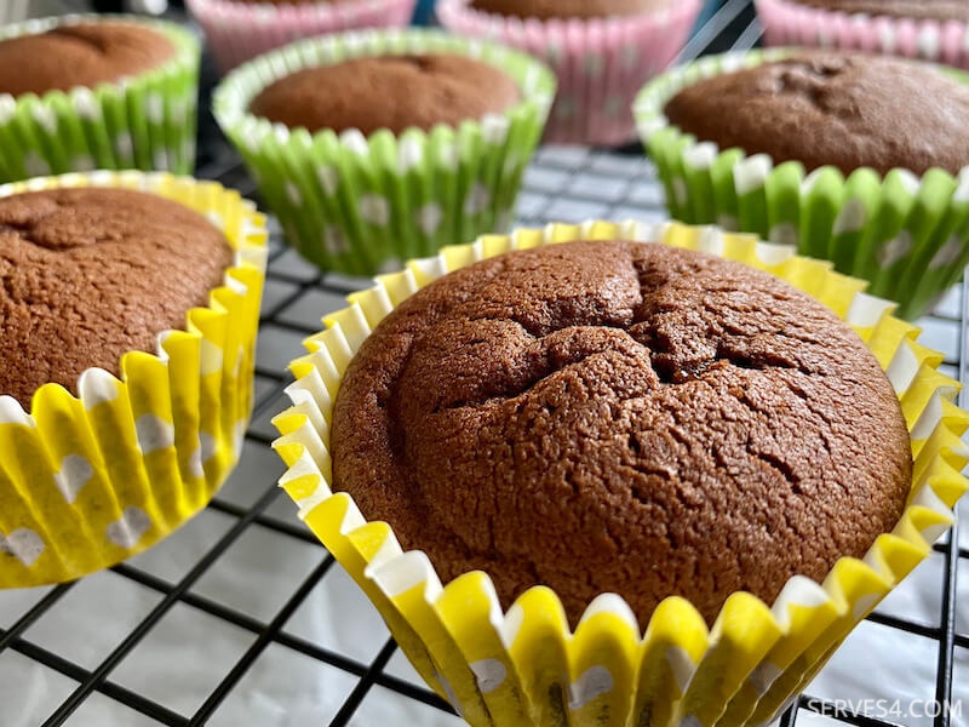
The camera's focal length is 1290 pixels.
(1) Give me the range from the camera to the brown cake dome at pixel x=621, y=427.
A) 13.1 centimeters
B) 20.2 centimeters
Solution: A) 13.1 centimeters
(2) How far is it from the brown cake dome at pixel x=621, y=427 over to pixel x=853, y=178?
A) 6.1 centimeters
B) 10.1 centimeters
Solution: A) 6.1 centimeters
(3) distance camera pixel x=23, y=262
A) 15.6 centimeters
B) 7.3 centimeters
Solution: A) 15.6 centimeters
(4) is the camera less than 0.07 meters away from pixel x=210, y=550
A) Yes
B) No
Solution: B) No
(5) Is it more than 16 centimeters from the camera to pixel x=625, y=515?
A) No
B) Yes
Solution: A) No
